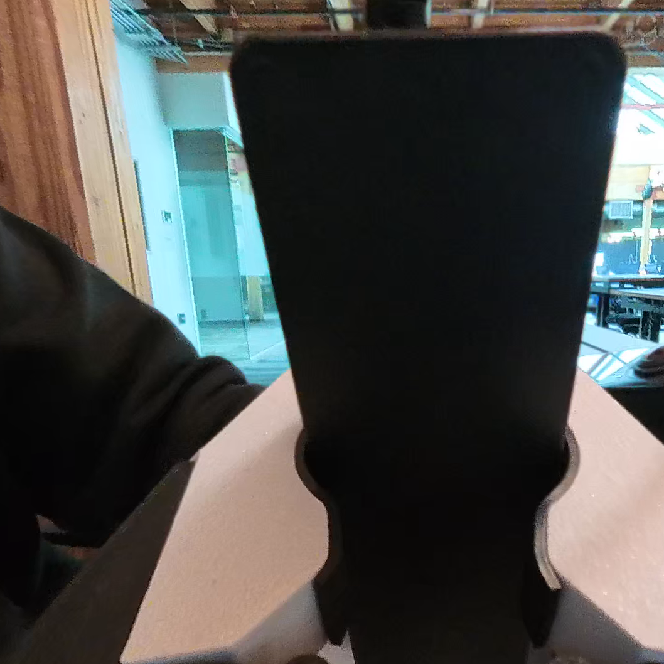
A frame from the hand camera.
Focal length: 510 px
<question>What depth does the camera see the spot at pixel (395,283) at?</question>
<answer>7.3 cm</answer>
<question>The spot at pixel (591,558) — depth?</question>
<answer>6.3 cm</answer>
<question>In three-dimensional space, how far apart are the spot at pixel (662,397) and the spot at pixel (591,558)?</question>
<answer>10.2 cm</answer>
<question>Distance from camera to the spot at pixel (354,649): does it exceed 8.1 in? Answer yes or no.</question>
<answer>No</answer>
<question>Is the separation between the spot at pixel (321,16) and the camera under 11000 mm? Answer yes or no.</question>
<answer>Yes</answer>
